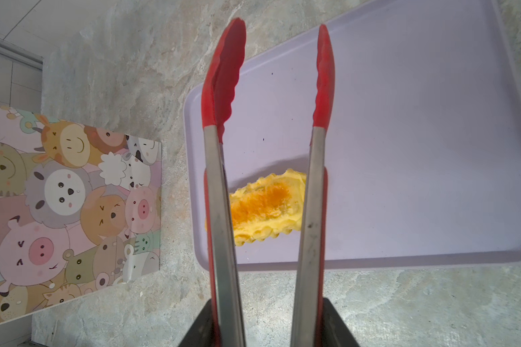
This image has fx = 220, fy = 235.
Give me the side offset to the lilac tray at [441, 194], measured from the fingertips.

Right: 17.1 cm

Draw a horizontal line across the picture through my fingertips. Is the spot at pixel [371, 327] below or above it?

Below

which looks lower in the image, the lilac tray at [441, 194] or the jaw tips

The jaw tips

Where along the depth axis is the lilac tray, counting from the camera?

Around 21.8 cm

